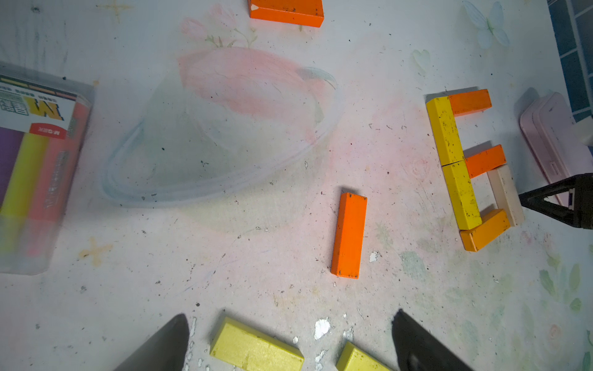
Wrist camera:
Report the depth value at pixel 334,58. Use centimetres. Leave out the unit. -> 26.6
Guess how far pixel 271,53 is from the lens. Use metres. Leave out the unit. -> 0.241
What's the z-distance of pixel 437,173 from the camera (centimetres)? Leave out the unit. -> 30.1
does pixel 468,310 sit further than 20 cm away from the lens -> yes
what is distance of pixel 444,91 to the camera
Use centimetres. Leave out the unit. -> 32.0
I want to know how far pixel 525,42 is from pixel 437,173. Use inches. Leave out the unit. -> 13.9
